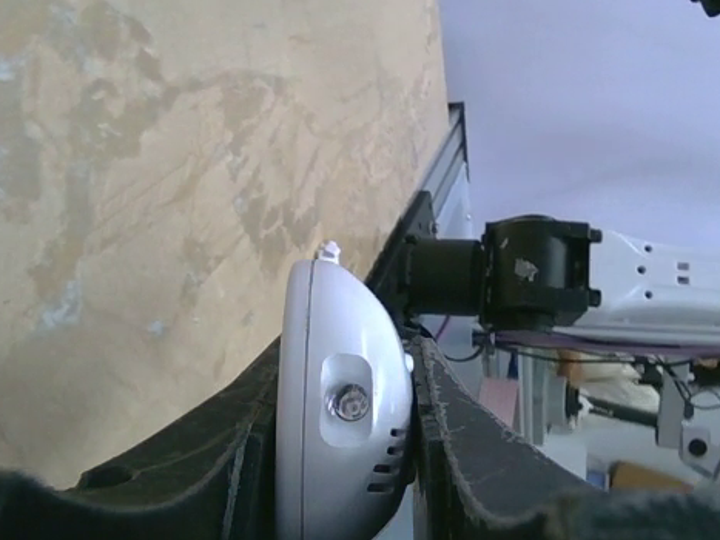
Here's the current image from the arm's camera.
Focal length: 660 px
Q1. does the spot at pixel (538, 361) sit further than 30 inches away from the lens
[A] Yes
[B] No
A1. [A]

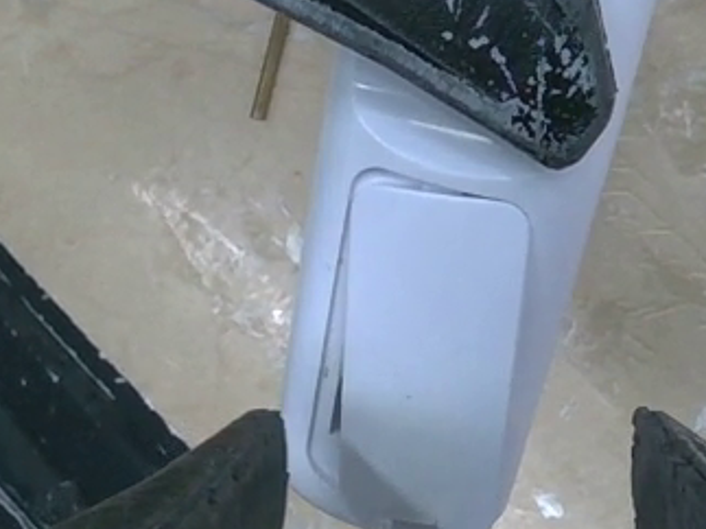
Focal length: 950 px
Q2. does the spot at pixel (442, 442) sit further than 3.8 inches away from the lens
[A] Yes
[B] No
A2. [A]

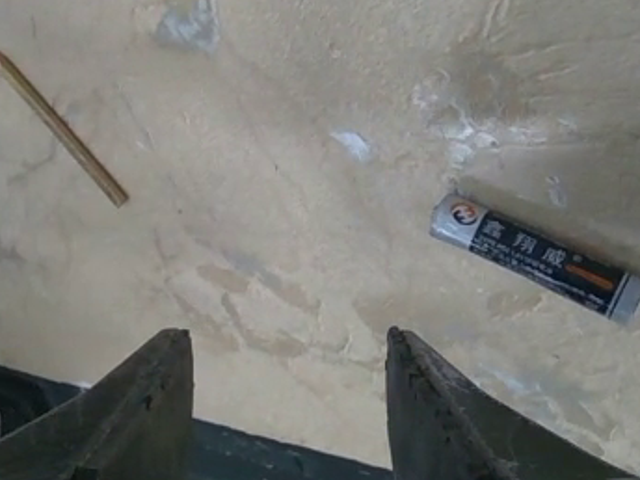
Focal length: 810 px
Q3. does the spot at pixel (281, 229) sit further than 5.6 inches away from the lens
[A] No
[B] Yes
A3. [B]

